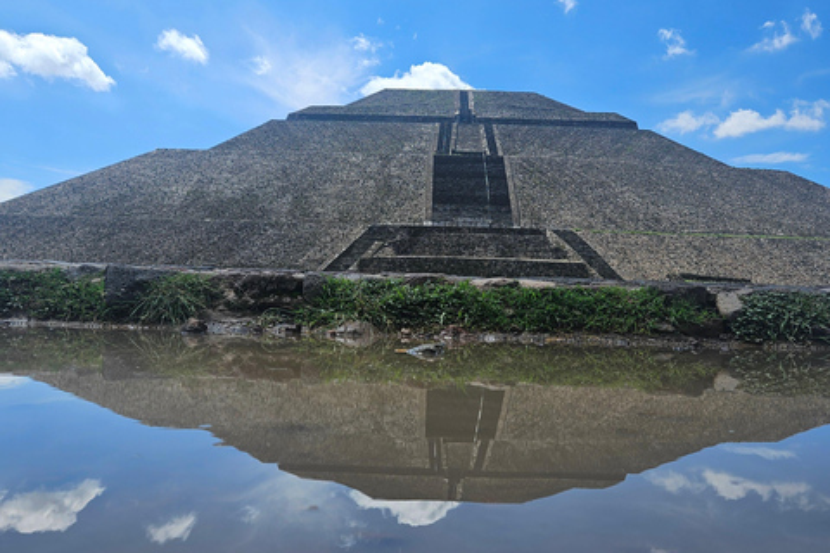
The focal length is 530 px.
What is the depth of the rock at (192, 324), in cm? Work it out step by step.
Edge pixels: (182, 326), (207, 329)
Actual size ~ 29.6 cm
Size in pixels = sqrt((207 - 182)**2 + (329 - 326)**2) = 25 px
Distance from the camera = focal length * actual size / size in pixels = 530 * 29.6 / 25 = 627.5 cm
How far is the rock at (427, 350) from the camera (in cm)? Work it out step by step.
Edge pixels: (404, 353), (444, 349)
Actual size ~ 38.0 cm
Size in pixels = sqrt((444 - 404)**2 + (353 - 349)**2) = 40 px
Distance from the camera = focal length * actual size / size in pixels = 530 * 38.0 / 40 = 503.5 cm
